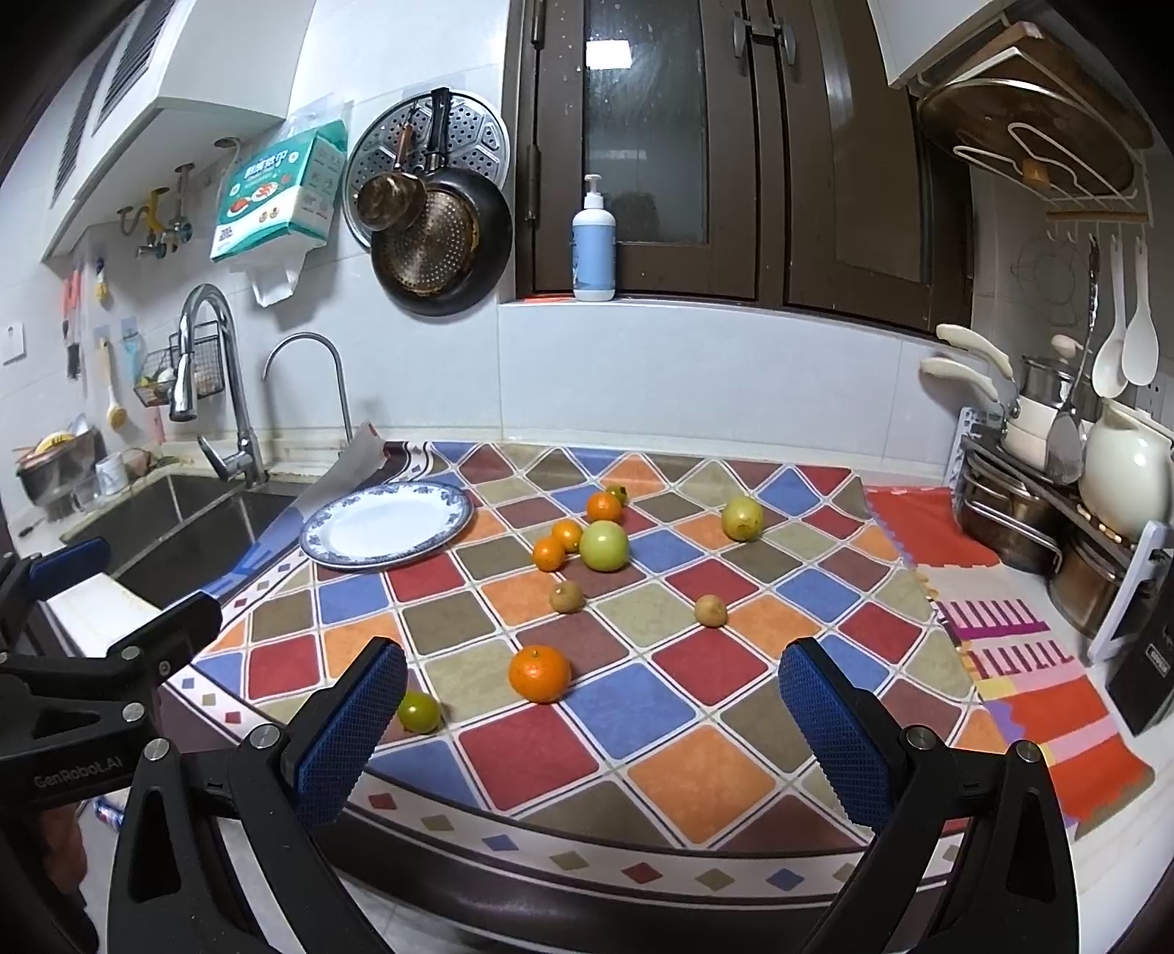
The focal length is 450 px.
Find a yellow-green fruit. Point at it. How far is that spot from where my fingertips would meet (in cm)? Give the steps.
Where the fingertips would meet: pixel (597, 629), depth ≈ 12.9 cm
Yellow-green fruit: pixel (742, 519), depth ≈ 45.6 cm
Forward = object depth − fingertip depth = 45.6 − 12.9 = 32.7 cm
Right of the fingertips ≈ 15.5 cm
Down from the fingertips ≈ -2.1 cm
Distance = √(forward² + right² + down²) = √(32.7² + 15.5² + (-2.1)²) = 36.2 cm
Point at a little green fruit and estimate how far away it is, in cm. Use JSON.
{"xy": [419, 712], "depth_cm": 24.4}
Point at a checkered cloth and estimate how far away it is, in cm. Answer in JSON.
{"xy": [660, 704], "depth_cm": 28.1}
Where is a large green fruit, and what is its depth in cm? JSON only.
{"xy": [604, 546], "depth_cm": 41.2}
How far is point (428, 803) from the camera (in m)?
0.202
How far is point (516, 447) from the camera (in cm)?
63.1
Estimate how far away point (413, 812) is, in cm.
19.5
